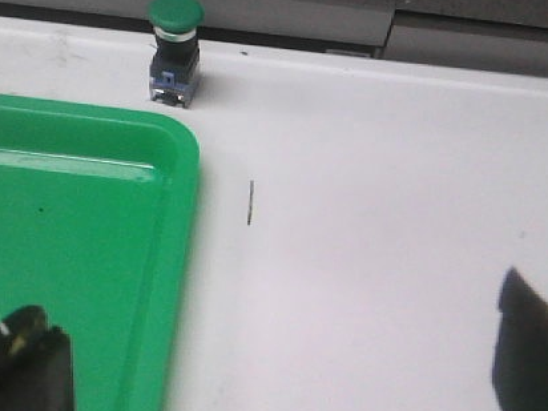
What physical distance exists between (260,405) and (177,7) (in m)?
0.260

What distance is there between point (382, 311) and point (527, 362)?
300 mm

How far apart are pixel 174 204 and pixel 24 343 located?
299 mm

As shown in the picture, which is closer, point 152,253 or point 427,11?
point 152,253

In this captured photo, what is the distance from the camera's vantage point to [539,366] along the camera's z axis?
0.099m

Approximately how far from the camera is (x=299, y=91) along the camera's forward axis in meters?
0.514

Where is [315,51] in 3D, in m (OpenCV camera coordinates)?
(0.036, -0.131, 0.551)

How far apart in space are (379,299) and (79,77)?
0.904 feet

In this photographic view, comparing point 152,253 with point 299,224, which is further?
point 299,224

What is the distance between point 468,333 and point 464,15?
249mm

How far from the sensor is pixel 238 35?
1.844 ft

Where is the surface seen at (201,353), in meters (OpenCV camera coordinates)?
(-0.040, 0.081, 0.367)

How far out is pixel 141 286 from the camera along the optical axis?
1.256ft

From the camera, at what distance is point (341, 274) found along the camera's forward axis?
16.22 inches

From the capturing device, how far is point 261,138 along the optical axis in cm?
47.6

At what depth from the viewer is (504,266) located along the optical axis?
1.423 feet

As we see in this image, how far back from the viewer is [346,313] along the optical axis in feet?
1.298

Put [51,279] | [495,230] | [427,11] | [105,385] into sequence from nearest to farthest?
[105,385]
[51,279]
[495,230]
[427,11]

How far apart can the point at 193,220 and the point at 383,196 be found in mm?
134

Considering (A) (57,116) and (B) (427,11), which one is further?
(B) (427,11)

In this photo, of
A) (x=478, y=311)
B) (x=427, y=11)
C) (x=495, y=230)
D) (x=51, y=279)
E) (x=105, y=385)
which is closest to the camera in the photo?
(x=105, y=385)

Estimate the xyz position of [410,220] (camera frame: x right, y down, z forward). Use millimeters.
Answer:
(92, 10, 447)

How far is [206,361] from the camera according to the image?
36.4cm
